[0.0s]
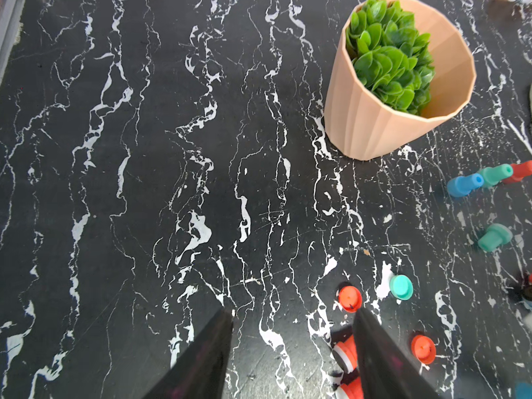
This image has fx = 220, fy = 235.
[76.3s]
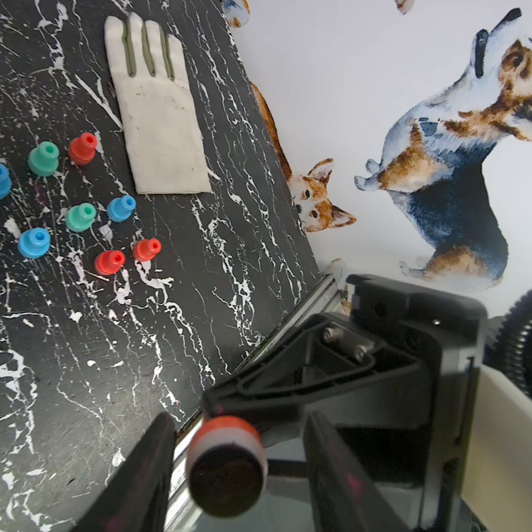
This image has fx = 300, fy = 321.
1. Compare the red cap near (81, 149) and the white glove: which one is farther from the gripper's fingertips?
white glove
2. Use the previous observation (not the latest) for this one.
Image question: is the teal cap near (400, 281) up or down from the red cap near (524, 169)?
down
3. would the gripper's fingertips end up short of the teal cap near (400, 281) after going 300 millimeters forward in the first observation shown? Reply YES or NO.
NO
